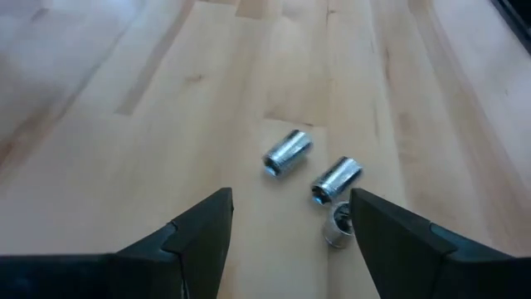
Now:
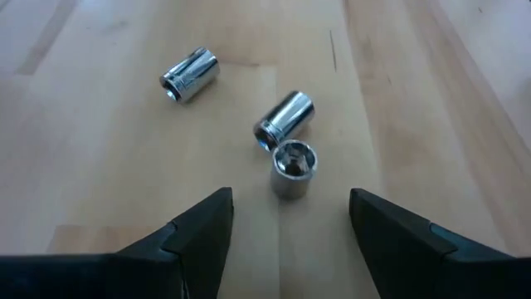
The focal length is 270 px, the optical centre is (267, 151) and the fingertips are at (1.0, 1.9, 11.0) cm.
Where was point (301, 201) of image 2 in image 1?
[346, 252]
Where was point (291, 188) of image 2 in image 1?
[339, 239]
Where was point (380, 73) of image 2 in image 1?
[415, 144]
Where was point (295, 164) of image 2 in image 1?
[344, 219]
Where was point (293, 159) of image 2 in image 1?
[343, 216]
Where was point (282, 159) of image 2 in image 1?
[336, 215]
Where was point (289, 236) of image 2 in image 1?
[336, 280]
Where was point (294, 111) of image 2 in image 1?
[345, 174]
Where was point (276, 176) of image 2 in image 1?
[329, 228]
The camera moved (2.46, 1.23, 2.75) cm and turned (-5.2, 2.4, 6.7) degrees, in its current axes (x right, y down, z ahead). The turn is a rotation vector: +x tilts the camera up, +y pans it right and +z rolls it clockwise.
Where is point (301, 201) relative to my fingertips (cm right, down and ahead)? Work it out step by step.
In image 1: (346, 252)
Lens distortion: small
Without the rotation = (346, 252) rotated by (5.2, -2.4, -6.7) degrees = (341, 215)
Parallax in x = 341 − 301 = 40 px
Pixels from centre = 341 − 267 = 74 px
Depth = (focal length × move right − pixels from centre × move ahead) / parallax = (270 × 2.46 − 74 × 2.75) / 40 = (664.2 − 203.5) / 40 = 460.7 / 40 = 11.5 cm
Right of the camera = (x − centre x) × depth / focal length = (301 − 267) × 11.5 / 270 = 1.4 cm
Down from the camera = (y − centre y) × depth / focal length = (201 − 151) × 11.5 / 270 = 2.1 cm
Offset = (right, down, depth) − fingertips = (1.4, 2.1, 11.5) − (1.0, 1.9, 11.0) = (0.4, 0.2, 0.5) cm
Between the fingers? yes
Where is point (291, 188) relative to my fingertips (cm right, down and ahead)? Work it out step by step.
In image 1: (339, 239)
Lens distortion: small
Without the rotation = (339, 239) rotated by (5.2, -2.4, -6.7) degrees = (334, 204)
Parallax in x = 334 − 291 = 43 px
Pixels from centre = 334 − 267 = 67 px
Depth = (focal length × move right − pixels from centre × move ahead) / parallax = (270 × 2.46 − 67 × 2.75) / 43 = (664.2 − 184.25) / 43 = 479.95 / 43 = 11.2 cm
Right of the camera = (x − centre x) × depth / focal length = (291 − 267) × 11.2 / 270 = 1.0 cm
Down from the camera = (y − centre y) × depth / focal length = (188 − 151) × 11.2 / 270 = 1.5 cm
Offset = (right, down, depth) − fingertips = (1.0, 1.5, 11.2) − (1.0, 1.9, 11.0) = (0.0, -0.4, 0.2) cm
Between the fingers? yes
